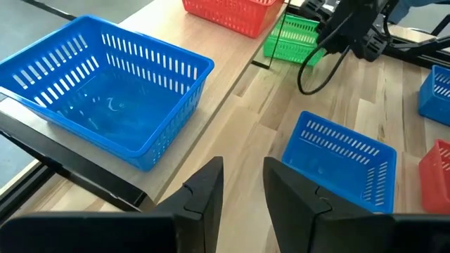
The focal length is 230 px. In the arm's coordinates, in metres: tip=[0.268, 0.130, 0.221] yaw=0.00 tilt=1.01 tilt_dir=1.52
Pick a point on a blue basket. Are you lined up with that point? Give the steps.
Blue basket: pixel (106, 92)
Spot straight below the gripper: below the picture
Gap right in the picture ~ -0.137 m
Gap up in the picture ~ 0.133 m
Picture right, in the arm's axes = (cos(yaw), sin(yaw)) = (cos(0.00), sin(0.00)) = (1.000, 0.000)
Picture up, in the arm's axes = (-sin(yaw), cos(yaw)) = (0.000, 1.000)
Move = gap right * picture right + gap up * picture up = -0.137 * (1.000, 0.000) + 0.133 * (0.000, 1.000) = (-0.137, 0.133) m
Goal = tip + move = (0.268, 0.130) + (-0.137, 0.133) = (0.131, 0.263) m
Length of the move = sqrt((-0.137)**2 + 0.133**2) = 0.191 m
Lined up (within 0.02 m)? 0.191 >= 0.02, so no
